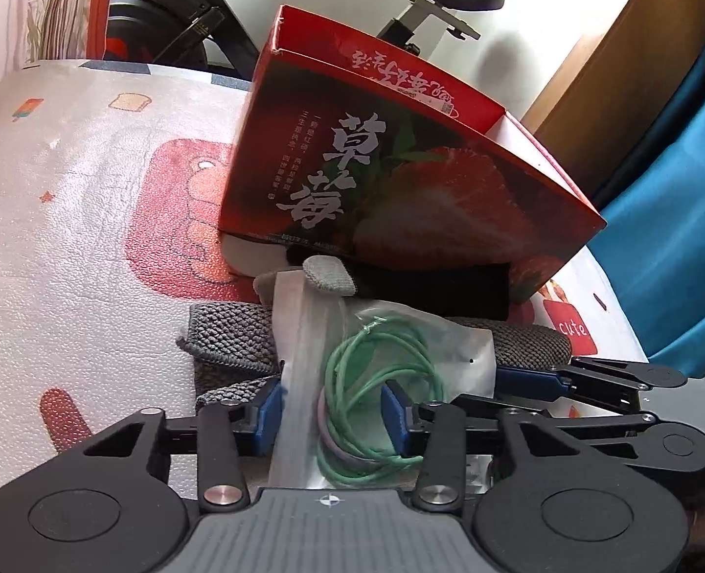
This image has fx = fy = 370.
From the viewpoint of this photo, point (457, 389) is 0.19 m away.
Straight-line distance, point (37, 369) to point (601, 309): 0.66 m.
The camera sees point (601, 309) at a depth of 0.48 m.
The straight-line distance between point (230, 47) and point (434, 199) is 0.75 m.
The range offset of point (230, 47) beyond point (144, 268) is 0.49 m.
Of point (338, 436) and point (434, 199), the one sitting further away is point (434, 199).
